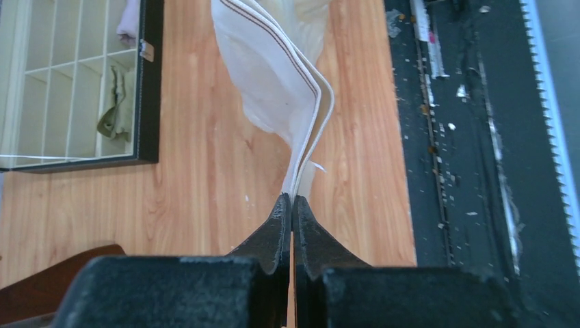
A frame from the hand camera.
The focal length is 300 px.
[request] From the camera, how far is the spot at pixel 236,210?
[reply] 41.5cm
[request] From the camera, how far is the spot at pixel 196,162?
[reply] 44.2cm
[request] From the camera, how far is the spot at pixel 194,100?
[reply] 45.8cm
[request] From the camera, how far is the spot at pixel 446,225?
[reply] 34.6cm
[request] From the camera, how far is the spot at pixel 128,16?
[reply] 45.4cm
